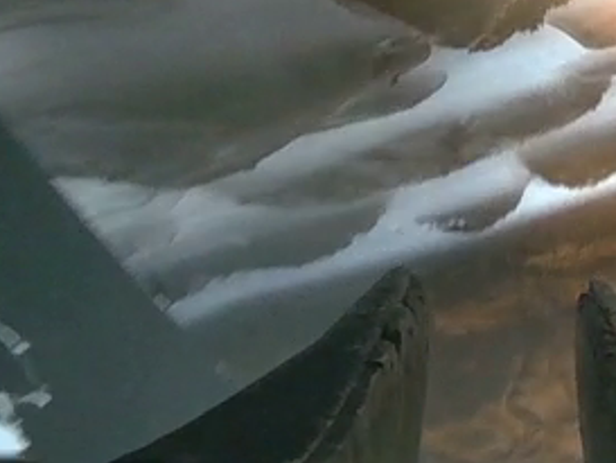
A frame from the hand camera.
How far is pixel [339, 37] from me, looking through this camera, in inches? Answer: 5.8 in
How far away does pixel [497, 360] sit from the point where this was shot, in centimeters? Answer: 20.4 cm
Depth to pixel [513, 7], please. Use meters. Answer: 0.142 m
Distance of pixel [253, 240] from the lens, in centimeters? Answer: 17.7 cm
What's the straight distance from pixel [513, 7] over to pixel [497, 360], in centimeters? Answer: 8.7 cm
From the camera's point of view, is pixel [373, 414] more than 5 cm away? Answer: yes
